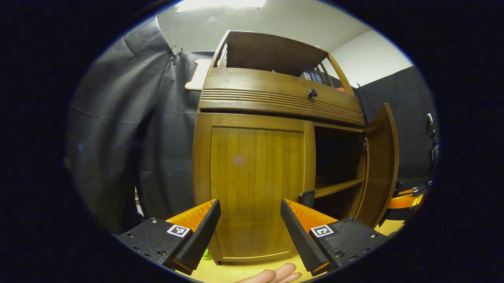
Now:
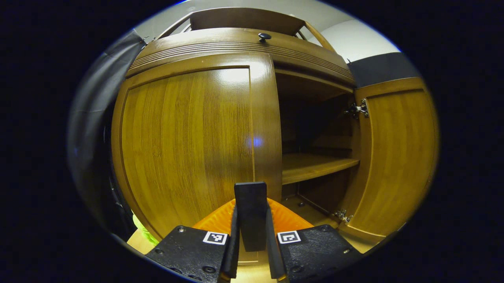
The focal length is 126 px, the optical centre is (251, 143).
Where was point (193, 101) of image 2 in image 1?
[278, 147]
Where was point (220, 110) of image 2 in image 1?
[292, 153]
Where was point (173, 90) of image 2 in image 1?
[265, 138]
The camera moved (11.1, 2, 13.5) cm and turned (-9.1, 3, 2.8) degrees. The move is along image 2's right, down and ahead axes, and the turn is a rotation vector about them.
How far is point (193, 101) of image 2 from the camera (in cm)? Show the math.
Match in image 1: (278, 147)
Lens distortion: too large to triangulate
Depth by eye ~ 12.9 cm
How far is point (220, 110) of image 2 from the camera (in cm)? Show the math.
Match in image 1: (292, 153)
Lens distortion: too large to triangulate
Depth by eye ~ 13.6 cm
